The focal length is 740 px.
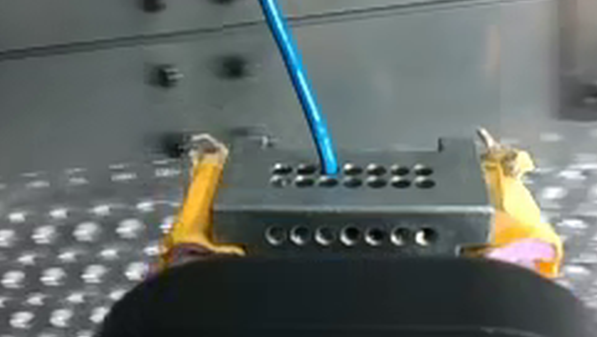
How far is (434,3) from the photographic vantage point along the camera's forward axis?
0.279 meters

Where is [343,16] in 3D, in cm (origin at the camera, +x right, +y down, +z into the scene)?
(1.7, -6.0, 28.9)

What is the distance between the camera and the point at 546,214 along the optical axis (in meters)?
0.294

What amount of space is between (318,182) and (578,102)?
187mm

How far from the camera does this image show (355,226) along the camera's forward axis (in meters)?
0.119

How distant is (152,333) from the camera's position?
8.0 centimetres

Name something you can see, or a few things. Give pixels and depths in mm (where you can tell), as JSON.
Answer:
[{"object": "grey metal connector", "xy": [348, 204], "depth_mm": 118}, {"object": "blue cable", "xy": [268, 13]}]

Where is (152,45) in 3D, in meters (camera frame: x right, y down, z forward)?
(-0.060, -0.051, 0.308)

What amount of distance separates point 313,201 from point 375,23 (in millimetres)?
180

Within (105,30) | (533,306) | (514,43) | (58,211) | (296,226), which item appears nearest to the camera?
(533,306)

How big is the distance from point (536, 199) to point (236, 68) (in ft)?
0.434

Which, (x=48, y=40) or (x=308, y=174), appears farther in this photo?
(x=48, y=40)

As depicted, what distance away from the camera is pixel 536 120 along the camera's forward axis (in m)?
0.284

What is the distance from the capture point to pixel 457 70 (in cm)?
28.4

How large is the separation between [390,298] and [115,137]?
25.9 cm

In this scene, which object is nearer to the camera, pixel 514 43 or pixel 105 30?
pixel 514 43

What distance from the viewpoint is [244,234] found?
12.1 centimetres

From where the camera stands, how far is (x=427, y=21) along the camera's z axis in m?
0.281
